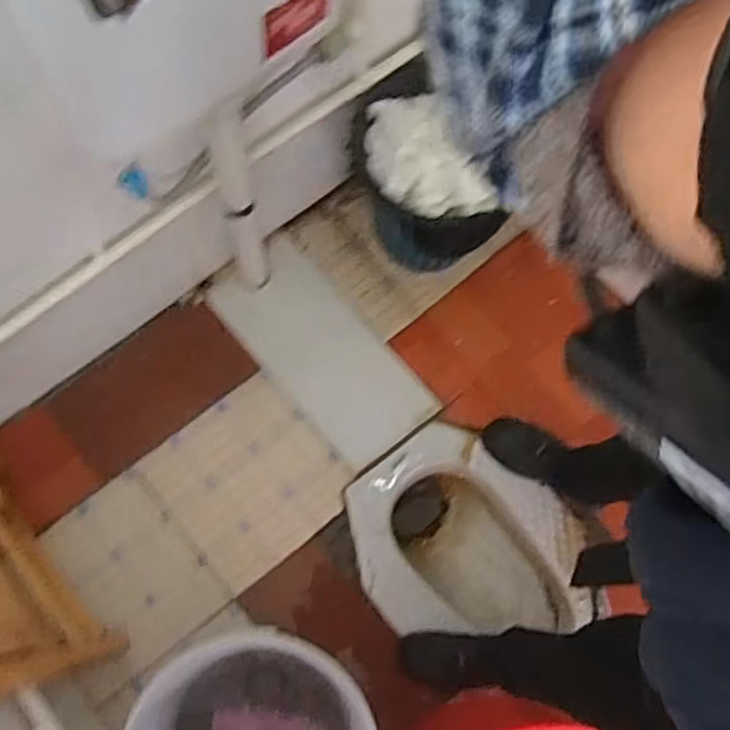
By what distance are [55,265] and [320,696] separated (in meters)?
0.750

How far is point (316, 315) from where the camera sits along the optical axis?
1.324 meters

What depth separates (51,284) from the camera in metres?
1.008

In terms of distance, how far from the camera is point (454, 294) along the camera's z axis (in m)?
1.335

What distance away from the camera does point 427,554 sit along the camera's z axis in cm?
127.0

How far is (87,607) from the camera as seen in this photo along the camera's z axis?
3.450 ft

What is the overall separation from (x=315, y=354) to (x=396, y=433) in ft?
0.692

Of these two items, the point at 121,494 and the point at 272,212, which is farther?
the point at 272,212

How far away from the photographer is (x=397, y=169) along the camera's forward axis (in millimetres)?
1128

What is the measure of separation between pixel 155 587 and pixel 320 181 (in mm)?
790

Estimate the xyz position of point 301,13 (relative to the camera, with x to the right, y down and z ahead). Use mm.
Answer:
(-71, -378, 835)

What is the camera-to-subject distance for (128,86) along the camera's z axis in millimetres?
809

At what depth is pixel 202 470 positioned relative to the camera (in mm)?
1166

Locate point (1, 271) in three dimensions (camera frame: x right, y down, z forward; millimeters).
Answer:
(-484, -120, 938)

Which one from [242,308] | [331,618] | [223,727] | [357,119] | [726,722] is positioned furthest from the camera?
[331,618]

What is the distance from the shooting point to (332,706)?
3.397 ft

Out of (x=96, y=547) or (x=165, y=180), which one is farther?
(x=96, y=547)

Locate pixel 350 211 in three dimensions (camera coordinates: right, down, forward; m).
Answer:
(-0.030, -0.280, 1.376)

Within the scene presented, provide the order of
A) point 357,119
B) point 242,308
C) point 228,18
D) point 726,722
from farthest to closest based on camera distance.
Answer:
point 242,308, point 357,119, point 228,18, point 726,722

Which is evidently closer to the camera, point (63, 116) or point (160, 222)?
point (63, 116)

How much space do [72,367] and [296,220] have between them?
493 mm

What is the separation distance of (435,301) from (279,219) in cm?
33.1

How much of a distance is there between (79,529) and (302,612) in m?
1.183
